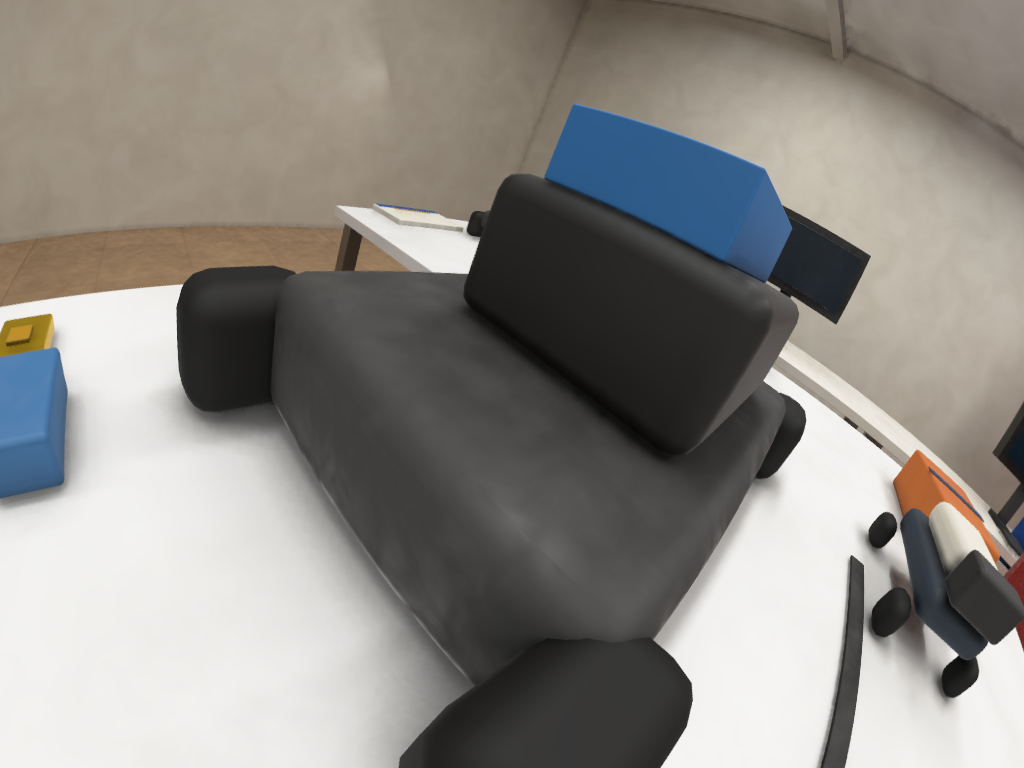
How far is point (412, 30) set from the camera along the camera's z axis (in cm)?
268.1

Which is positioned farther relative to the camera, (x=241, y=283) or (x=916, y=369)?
(x=916, y=369)

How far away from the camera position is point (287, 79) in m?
2.328

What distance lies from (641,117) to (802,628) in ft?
14.094

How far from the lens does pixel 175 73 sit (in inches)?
67.46

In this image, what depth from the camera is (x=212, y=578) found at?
20.2 centimetres

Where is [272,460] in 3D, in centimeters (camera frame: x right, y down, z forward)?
(-19.0, 6.1, 30.2)

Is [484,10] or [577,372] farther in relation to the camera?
[484,10]

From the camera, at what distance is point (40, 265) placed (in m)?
1.361

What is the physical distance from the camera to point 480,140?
12.818 ft

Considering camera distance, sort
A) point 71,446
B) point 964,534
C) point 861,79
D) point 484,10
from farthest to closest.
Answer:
point 484,10 → point 861,79 → point 964,534 → point 71,446

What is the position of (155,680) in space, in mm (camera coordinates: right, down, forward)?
(-188, 157, 133)

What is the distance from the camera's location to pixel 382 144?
10.647ft

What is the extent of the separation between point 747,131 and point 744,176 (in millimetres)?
3833

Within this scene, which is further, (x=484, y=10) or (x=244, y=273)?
(x=484, y=10)

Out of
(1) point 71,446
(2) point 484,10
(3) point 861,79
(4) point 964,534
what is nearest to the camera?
(1) point 71,446

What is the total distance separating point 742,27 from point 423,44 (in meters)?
2.872

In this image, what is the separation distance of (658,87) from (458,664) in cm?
449.0

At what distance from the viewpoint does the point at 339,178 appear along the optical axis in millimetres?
3175

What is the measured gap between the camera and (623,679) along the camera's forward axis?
12.9 centimetres

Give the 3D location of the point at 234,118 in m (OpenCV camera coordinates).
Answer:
(-1.998, -1.911, 2.243)

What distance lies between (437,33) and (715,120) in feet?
8.327

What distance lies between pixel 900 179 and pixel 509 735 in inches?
155.76
